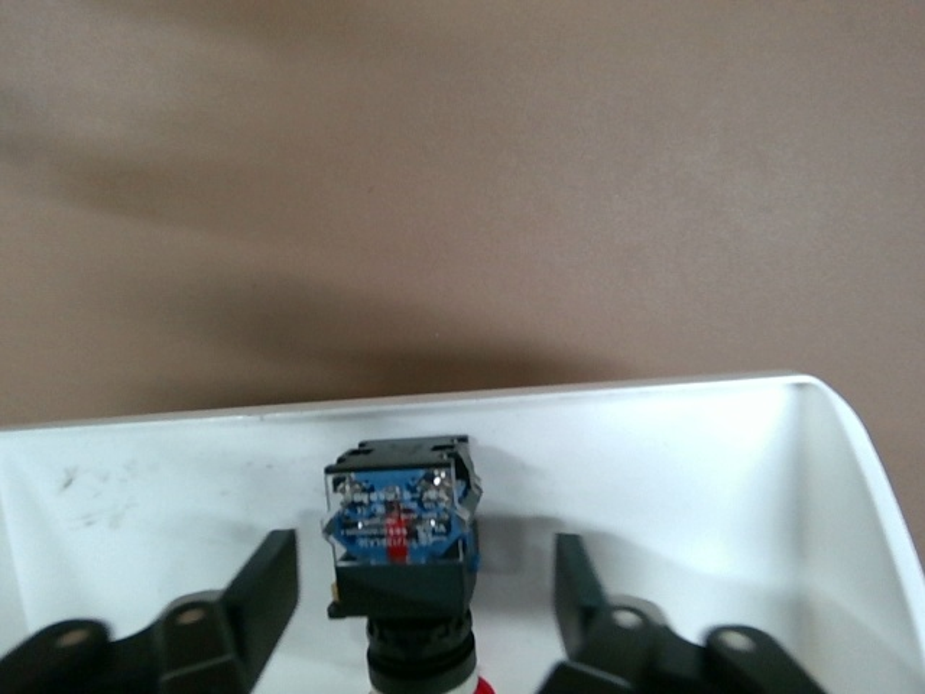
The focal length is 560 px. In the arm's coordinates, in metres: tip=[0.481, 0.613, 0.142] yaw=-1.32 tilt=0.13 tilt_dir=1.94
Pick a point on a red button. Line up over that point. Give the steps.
Red button: pixel (401, 540)
Going straight down, the gripper lands at: (429, 552)
Error right in the image ≈ -0.002 m
Error up in the image ≈ 0.015 m
Image right, in the arm's axes = (cos(yaw), sin(yaw)) = (cos(-1.32), sin(-1.32)) = (0.248, -0.969)
Image up, in the arm's axes = (-sin(yaw), cos(yaw)) = (0.969, 0.248)
Move = error right × image right + error up × image up = -0.002 × (0.248, -0.969) + 0.015 × (0.969, 0.248) = (0.014, 0.006) m
Goal = tip + move = (0.481, 0.613) + (0.014, 0.006) = (0.495, 0.619) m
Distance to move = √(0.014² + 0.006²) = 0.015 m
Lined up already (within 0.02 m)? 0.015 < 0.02, so yes
